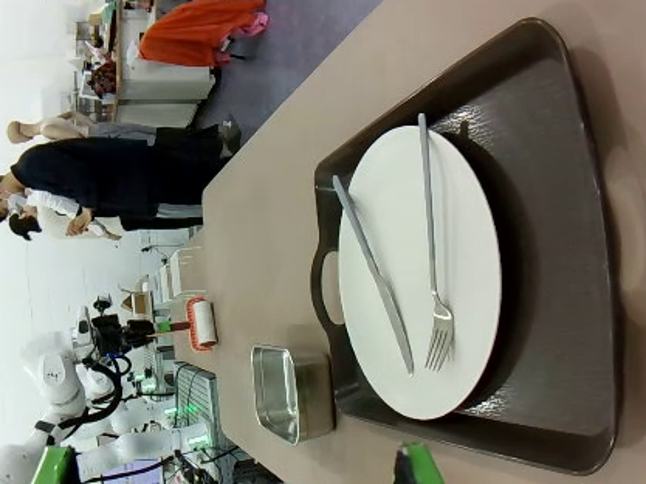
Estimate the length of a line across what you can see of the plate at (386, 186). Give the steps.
True span ≈ 23.7 cm
Edge pixels: (420, 149), (420, 418)
Apparent span = 418 − 149 = 269 px
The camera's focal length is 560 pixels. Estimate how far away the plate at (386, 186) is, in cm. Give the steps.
Distance from the camera = focal length × true span ÷ apparent span = 560 × 23.7 ÷ 269 = 49.3 cm
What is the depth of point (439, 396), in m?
0.46
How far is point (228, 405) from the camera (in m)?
1.26
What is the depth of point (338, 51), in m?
0.62
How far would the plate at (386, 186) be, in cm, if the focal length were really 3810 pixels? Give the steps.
Distance from the camera = focal length × true span ÷ apparent span = 3810 × 23.7 ÷ 269 = 335.7 cm
